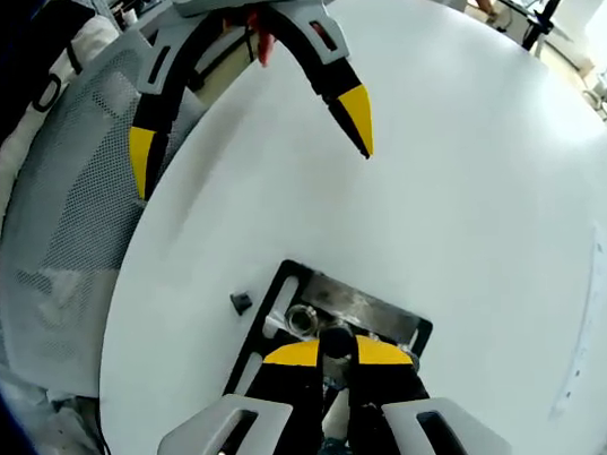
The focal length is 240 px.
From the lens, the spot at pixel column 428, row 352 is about 6.6 inches away.
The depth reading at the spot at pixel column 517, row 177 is 7.8 inches.
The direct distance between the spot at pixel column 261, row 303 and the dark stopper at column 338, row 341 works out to 3.5 inches.
